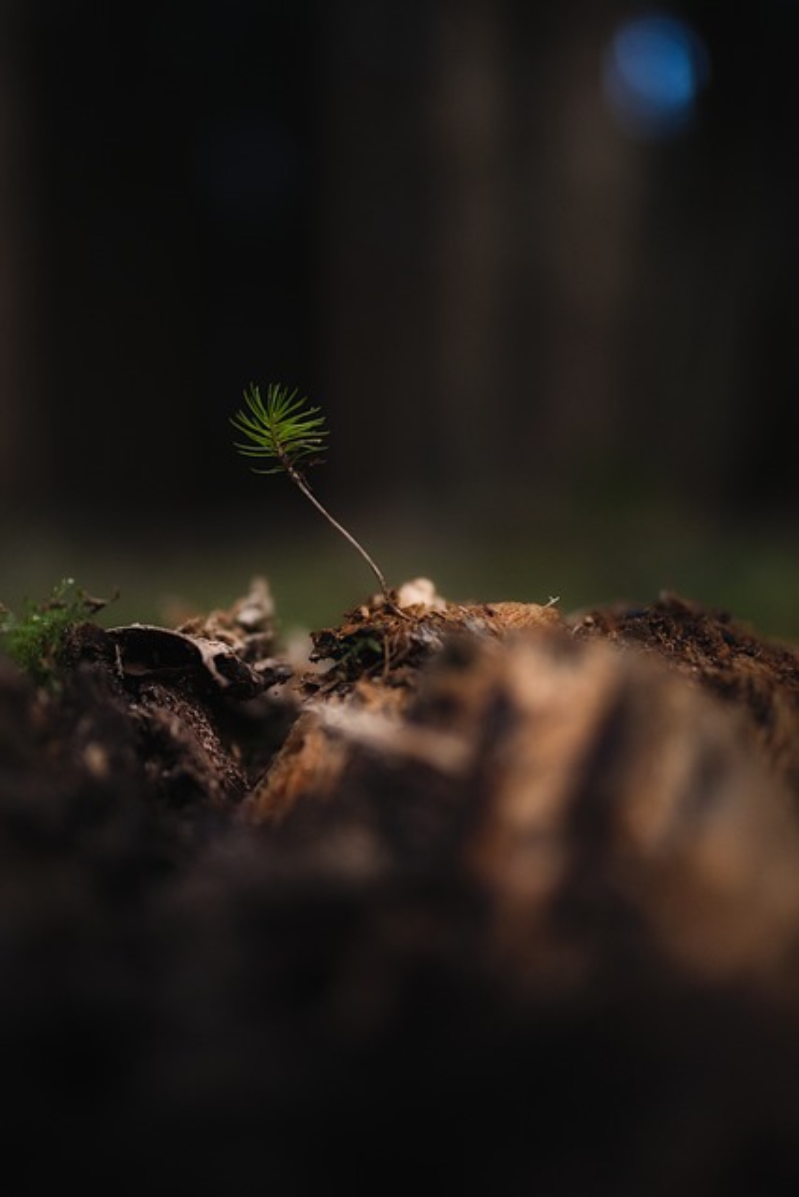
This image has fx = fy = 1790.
Physically, the thin brown stem is about 38 mm in length.
